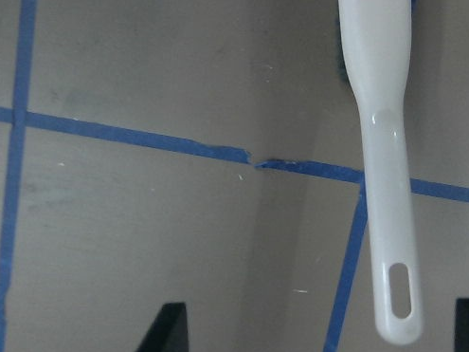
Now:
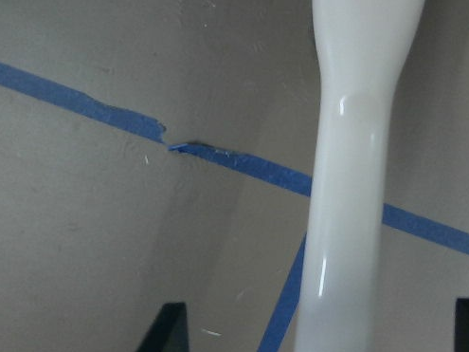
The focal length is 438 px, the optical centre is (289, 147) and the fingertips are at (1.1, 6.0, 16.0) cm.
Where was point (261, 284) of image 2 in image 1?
[330, 250]
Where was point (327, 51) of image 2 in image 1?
[358, 86]
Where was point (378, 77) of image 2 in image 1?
[392, 99]
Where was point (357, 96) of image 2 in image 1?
[382, 112]
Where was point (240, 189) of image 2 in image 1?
[306, 185]
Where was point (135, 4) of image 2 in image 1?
[220, 76]
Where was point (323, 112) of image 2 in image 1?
[363, 127]
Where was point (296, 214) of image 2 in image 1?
[346, 196]
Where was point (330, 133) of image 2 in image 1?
[370, 137]
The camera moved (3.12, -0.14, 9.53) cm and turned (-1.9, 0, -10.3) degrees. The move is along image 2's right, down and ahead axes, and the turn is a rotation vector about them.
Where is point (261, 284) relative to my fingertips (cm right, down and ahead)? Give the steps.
Same point in image 1: (330, 250)
Lens distortion: small
Without the rotation = (330, 250) rotated by (1.9, 0, 10.3) degrees = (312, 240)
Disparity in x = 312 - 261 = 51 px
Pixels from centre = 312 - 289 = 23 px
Depth = (focal length * move right - pixels from centre * move ahead) / disparity = (438 * 3.12 - 23 * 9.53) / 51 = (1366.56 - 219.19) / 51 = 1147.37 / 51 = 22.5 cm
Right of the camera = (x - centre x) * depth / focal length = (261 - 289) * 22.5 / 438 = -1.4 cm
Down from the camera = (y - centre y) * depth / focal length = (284 - 147) * 22.5 / 438 = 7.0 cm
Offset = (right, down, depth) - fingertips = (-1.4, 7.0, 22.5) - (1.1, 6.0, 16.0) = (-2.5, 1.0, 6.5) cm
Between the fingers? no
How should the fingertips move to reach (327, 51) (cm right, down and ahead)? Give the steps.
Same point in image 1: (358, 86)
Lens distortion: small
Without the rotation = (358, 86) rotated by (1.9, 0, 10.3) degrees = (369, 85)
Disparity in x = 369 - 327 = 42 px
Pixels from centre = 369 - 289 = 80 px
Depth = (focal length * move right - pixels from centre * move ahead) / disparity = (438 * 3.12 - 80 * 9.53) / 42 = (1366.56 - 762.4) / 42 = 604.16 / 42 = 14.4 cm
Right of the camera = (x - centre x) * depth / focal length = (327 - 289) * 14.4 / 438 = 1.2 cm
Down from the camera = (y - centre y) * depth / focal length = (51 - 147) * 14.4 / 438 = -3.2 cm
Offset = (right, down, depth) - fingertips = (1.2, -3.2, 14.4) - (1.1, 6.0, 16.0) = (0.1, -9.2, -1.6) cm
Between the fingers? no
